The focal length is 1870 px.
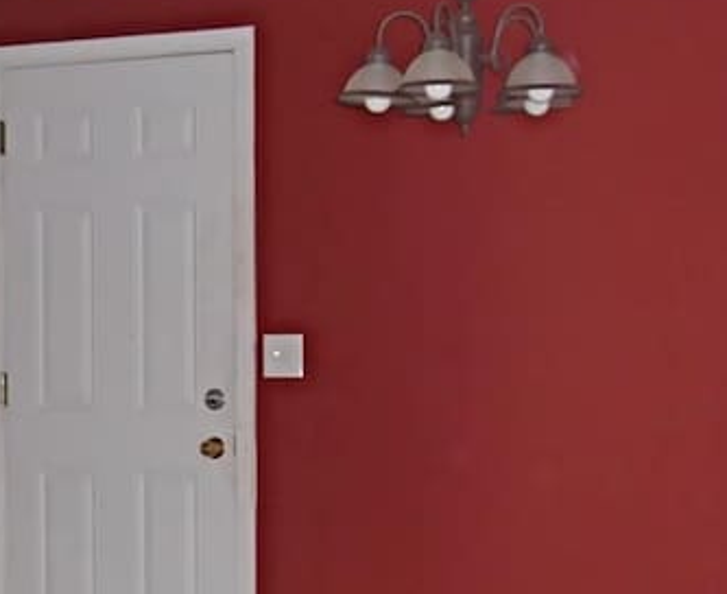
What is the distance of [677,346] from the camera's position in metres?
5.01

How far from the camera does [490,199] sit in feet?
17.0

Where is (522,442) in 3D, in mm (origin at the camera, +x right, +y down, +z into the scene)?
(437, 399, 5151)

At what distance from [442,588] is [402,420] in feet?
1.58

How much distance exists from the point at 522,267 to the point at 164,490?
1.28 metres

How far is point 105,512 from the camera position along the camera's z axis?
565 cm

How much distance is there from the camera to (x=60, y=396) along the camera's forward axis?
5.72 meters

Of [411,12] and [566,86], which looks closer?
[566,86]

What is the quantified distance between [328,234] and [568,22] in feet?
2.95

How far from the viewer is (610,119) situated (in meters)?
5.09

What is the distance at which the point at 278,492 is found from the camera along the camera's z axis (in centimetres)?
544

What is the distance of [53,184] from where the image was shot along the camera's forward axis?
18.8 ft

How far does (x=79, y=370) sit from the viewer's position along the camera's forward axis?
5.69 meters

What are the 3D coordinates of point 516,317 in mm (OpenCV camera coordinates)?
(419, 57, 5166)

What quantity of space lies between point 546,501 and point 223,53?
5.30 ft

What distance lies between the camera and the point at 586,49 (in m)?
5.12

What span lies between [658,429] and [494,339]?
0.51 m

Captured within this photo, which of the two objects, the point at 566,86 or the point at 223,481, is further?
the point at 223,481

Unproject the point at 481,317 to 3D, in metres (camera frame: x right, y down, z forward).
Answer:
(0.33, 0.06, 5.20)

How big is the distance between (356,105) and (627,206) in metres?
0.79
